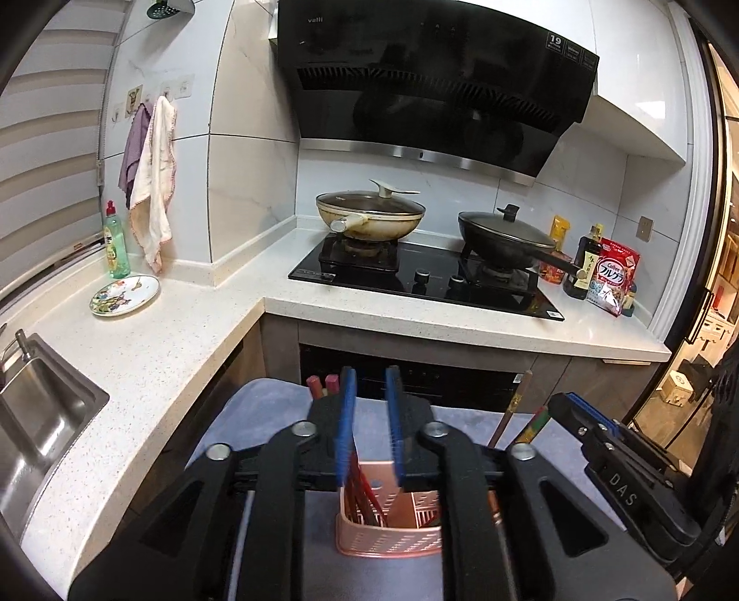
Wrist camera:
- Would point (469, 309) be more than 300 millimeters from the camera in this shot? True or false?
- True.
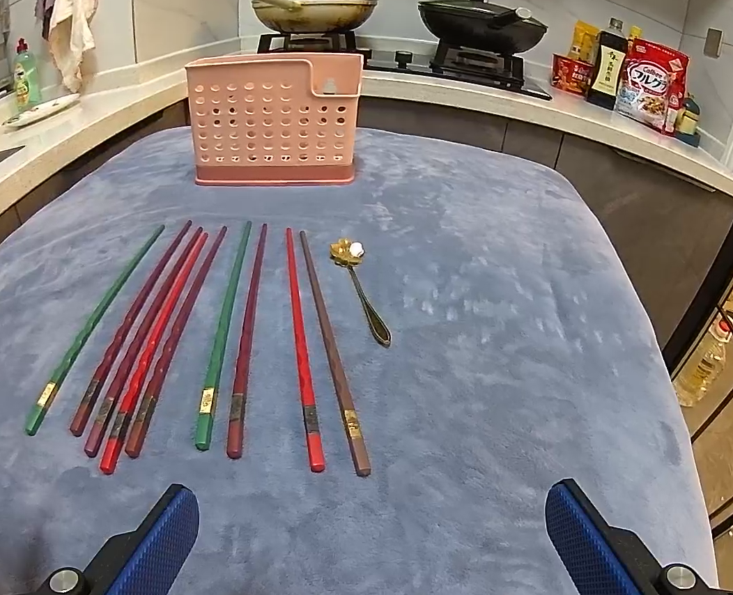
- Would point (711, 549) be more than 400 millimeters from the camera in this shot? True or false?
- False.
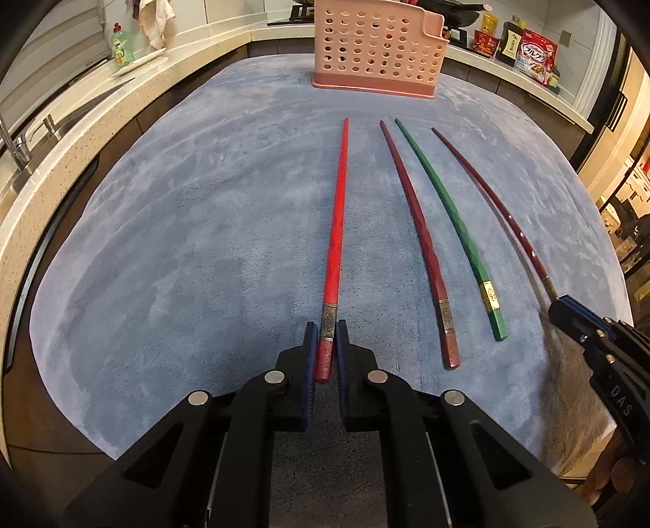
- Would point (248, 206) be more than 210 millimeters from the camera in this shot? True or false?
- False.
